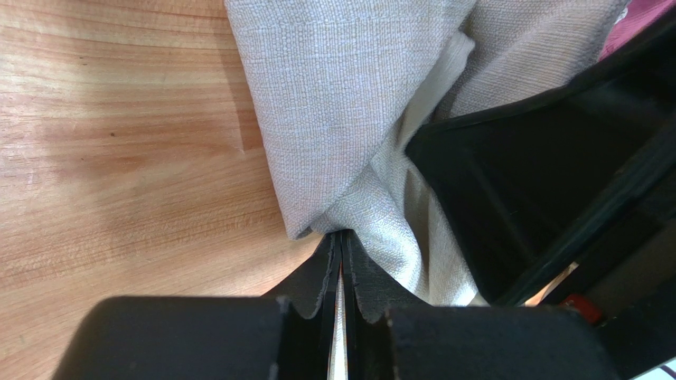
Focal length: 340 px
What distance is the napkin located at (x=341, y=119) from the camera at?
110 mm

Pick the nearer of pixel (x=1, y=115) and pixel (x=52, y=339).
pixel (x=1, y=115)

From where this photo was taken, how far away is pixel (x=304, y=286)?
84 mm

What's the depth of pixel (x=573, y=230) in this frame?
75 mm

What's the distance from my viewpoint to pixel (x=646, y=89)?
63 mm

